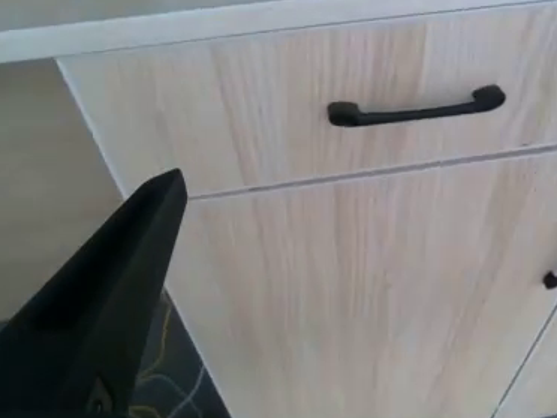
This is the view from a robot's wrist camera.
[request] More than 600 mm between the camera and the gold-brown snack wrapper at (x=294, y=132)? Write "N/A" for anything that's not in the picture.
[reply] N/A
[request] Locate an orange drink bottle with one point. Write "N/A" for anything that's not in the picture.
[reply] N/A
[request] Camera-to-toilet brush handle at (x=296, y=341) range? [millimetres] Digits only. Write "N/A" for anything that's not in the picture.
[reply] N/A
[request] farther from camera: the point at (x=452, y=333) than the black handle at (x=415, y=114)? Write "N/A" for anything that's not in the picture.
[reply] yes
